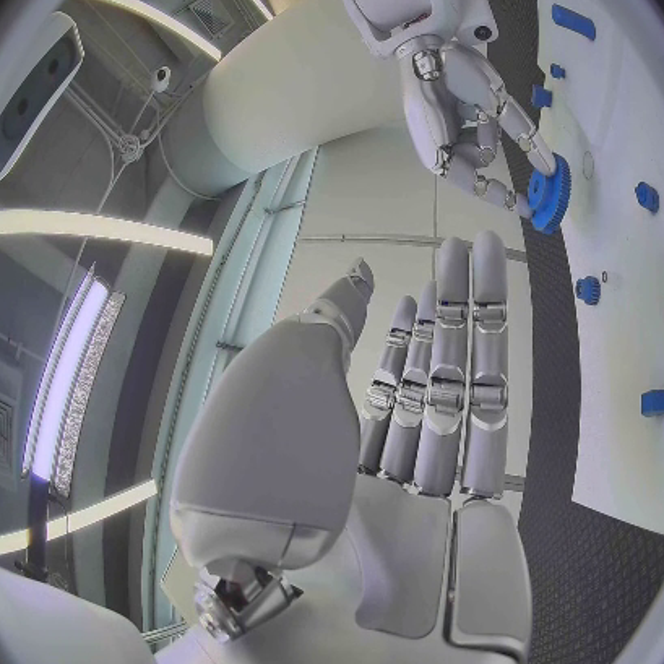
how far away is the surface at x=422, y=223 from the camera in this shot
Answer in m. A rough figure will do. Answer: 1.01 m
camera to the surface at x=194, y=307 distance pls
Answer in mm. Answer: 1388 mm
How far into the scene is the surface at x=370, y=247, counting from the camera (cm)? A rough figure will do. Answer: 110 cm
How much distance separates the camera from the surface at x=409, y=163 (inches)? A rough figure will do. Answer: 44 in
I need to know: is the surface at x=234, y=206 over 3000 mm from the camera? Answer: no
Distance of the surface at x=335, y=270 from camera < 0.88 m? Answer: no
